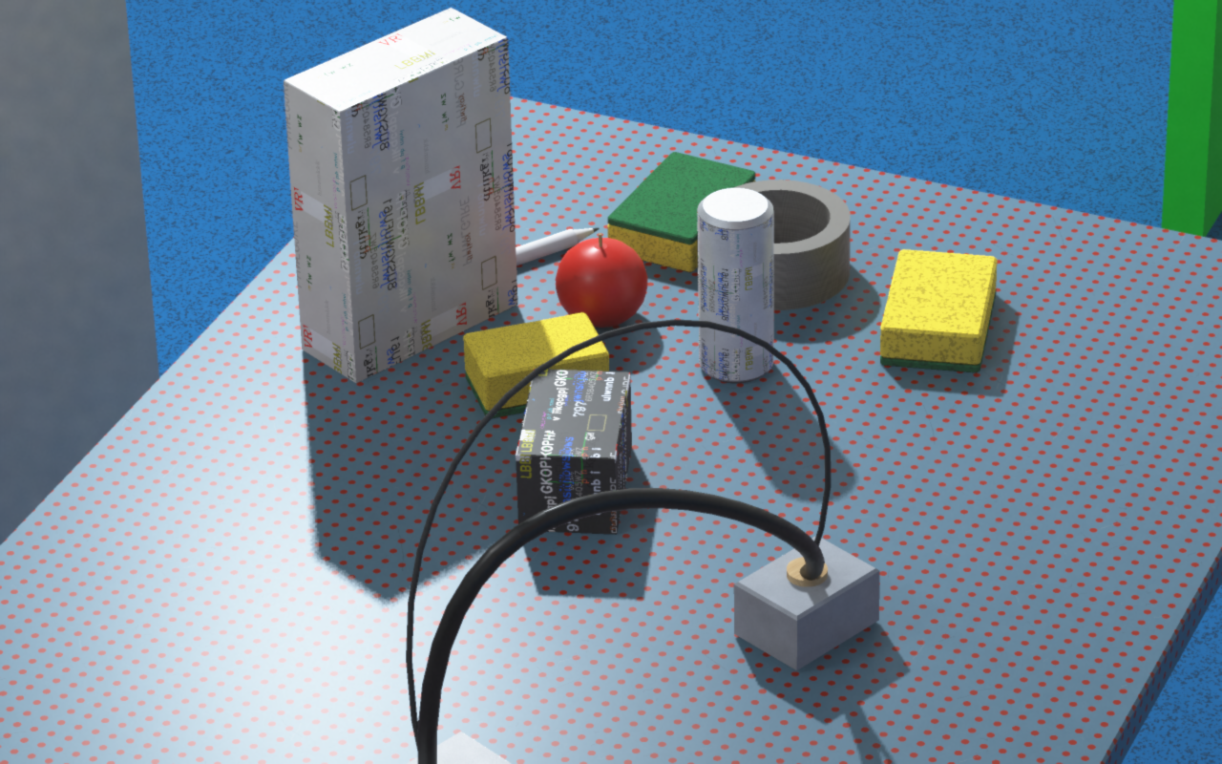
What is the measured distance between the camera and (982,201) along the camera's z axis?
3369 mm

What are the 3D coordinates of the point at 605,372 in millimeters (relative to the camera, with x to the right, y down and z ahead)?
(-4, -6, 3065)

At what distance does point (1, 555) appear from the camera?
300.6cm

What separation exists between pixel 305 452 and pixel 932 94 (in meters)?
1.938

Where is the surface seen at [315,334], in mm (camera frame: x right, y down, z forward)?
(-211, -34, 3190)

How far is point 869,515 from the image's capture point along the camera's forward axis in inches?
119.10

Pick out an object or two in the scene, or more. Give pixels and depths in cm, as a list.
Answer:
- can (735, 283): 311.4 cm
- box (402, 193): 312.7 cm

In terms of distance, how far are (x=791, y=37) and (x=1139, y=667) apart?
2236mm

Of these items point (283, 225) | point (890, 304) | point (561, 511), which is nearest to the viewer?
point (561, 511)

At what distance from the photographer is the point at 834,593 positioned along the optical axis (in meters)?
2.876

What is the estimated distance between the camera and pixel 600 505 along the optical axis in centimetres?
262.7

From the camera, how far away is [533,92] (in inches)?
194.53

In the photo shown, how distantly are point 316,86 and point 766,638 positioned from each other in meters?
0.517

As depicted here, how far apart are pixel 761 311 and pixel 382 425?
0.277 metres

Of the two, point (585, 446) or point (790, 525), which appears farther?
point (585, 446)

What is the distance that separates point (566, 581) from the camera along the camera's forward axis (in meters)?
2.968

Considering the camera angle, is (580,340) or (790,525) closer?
(790,525)

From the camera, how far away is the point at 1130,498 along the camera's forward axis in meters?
3.036
